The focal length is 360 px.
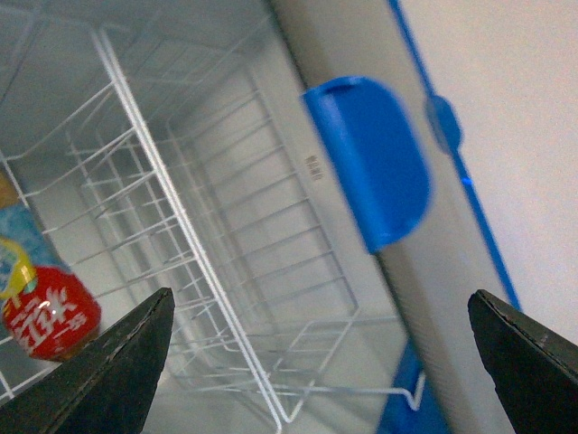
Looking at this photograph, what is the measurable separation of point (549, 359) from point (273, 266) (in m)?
0.481

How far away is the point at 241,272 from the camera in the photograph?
1.866ft

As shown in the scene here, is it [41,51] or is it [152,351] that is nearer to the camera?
[152,351]

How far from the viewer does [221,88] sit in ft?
1.637

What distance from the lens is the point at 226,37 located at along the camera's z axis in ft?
1.338

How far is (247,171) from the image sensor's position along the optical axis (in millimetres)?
531

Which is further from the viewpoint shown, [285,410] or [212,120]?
[212,120]

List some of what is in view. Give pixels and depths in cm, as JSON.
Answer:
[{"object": "drink bottle", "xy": [41, 298], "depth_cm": 25.5}]

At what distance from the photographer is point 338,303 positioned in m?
0.508

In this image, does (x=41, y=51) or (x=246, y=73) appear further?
(x=246, y=73)

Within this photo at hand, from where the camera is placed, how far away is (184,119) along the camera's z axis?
21.19 inches

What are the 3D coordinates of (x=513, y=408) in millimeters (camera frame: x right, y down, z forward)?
(52, 43, 83)

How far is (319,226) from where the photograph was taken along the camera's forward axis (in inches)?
19.54

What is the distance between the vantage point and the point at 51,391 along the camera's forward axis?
0.063m

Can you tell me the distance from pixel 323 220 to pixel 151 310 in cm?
41.9

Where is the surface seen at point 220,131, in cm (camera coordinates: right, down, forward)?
(-10.1, -13.3, 53.1)

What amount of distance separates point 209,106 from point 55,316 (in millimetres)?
358

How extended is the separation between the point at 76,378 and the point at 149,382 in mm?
24
